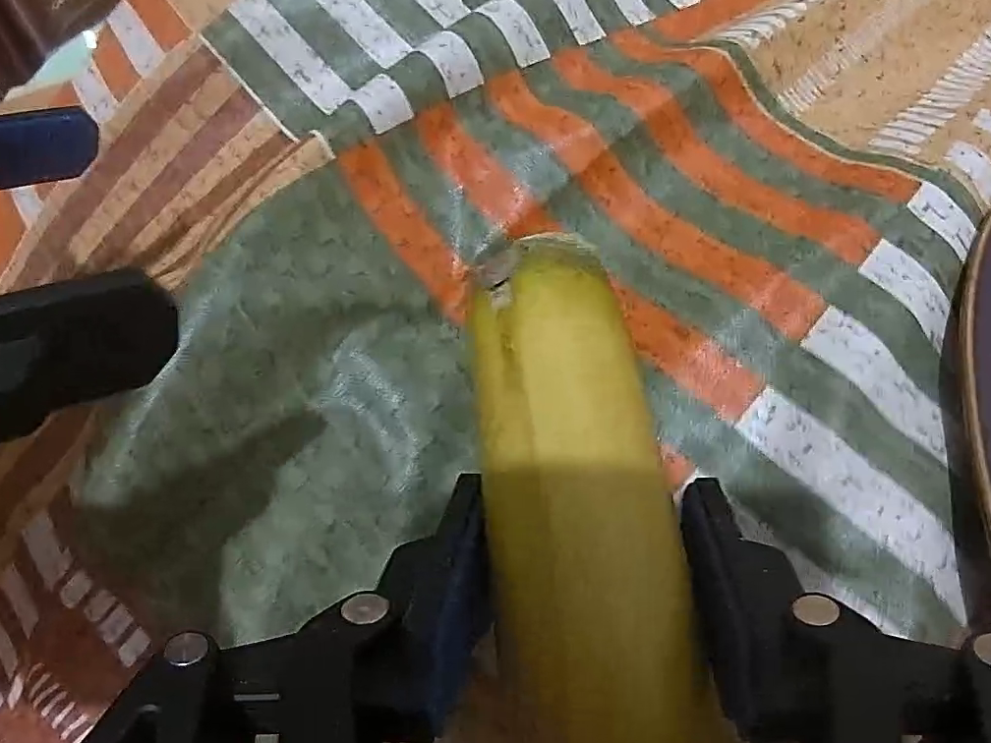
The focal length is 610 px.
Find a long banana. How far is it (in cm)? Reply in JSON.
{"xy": [625, 737], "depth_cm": 7.4}
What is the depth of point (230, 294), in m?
0.118
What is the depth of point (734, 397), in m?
0.128
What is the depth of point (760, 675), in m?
0.067
